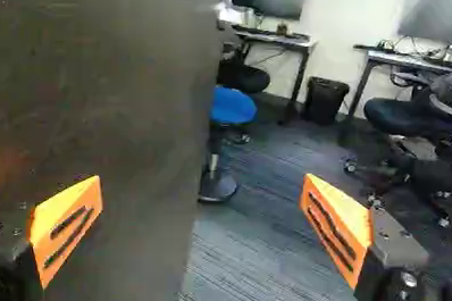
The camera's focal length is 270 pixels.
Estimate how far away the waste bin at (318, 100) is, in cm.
250.7
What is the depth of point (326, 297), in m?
1.06
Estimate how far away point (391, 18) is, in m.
2.39
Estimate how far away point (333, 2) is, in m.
2.57
